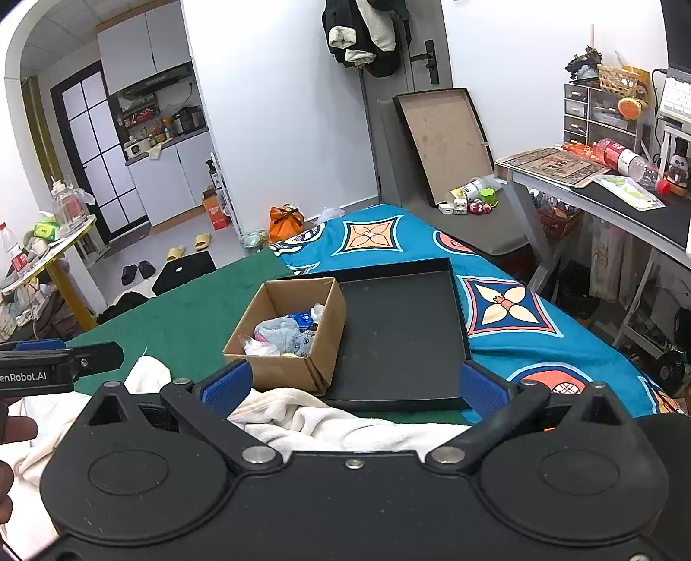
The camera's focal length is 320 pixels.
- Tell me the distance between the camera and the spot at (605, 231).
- 642 mm
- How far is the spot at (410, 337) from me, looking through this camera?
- 563 mm
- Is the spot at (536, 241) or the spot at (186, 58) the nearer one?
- The spot at (536, 241)
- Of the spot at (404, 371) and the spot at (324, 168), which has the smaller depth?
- The spot at (404, 371)
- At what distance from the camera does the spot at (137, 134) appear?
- 2324 mm
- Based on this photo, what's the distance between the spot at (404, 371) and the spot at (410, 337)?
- 77 mm
